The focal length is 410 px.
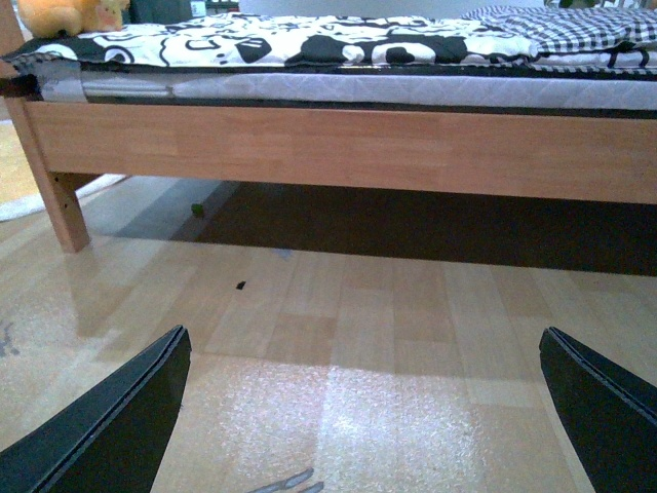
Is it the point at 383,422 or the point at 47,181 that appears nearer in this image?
the point at 383,422

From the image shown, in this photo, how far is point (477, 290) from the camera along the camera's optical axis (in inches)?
39.57

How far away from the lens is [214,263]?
1.100 meters

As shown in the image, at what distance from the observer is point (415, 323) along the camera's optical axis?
0.905m

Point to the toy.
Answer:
(71, 15)

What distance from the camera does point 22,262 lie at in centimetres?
110.5

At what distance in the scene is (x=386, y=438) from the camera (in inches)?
25.98

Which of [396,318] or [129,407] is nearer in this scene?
[129,407]

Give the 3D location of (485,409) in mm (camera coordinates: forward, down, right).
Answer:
(706, 275, 272)

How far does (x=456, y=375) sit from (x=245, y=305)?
0.487 meters

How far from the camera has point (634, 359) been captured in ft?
2.675

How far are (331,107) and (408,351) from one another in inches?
21.57

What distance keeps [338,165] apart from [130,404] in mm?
880

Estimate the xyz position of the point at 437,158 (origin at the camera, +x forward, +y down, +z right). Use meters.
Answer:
(0.889, -0.202, 0.238)

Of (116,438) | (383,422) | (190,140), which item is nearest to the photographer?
(116,438)

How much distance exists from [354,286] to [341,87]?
0.461m

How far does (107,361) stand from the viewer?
2.664 ft

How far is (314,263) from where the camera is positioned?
1.100 meters
